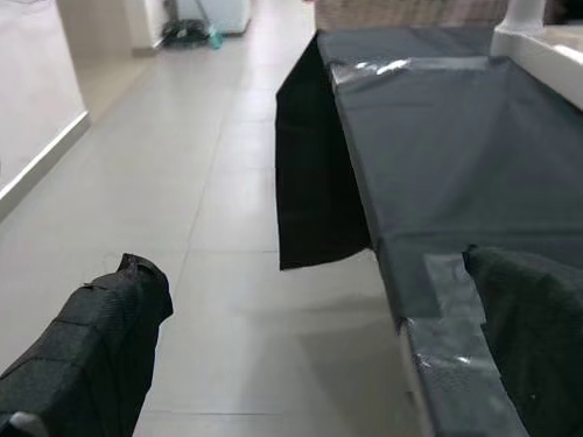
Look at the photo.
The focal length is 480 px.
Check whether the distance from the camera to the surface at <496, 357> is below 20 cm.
Yep.
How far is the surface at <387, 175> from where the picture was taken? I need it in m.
Depth: 0.345 m.
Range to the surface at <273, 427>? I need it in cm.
It's 86.1 cm away.
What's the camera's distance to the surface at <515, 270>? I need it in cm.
Roughly 8.7 cm.
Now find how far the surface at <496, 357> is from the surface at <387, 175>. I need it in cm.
26.1 cm or so.
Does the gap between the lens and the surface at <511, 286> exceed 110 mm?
Nope.
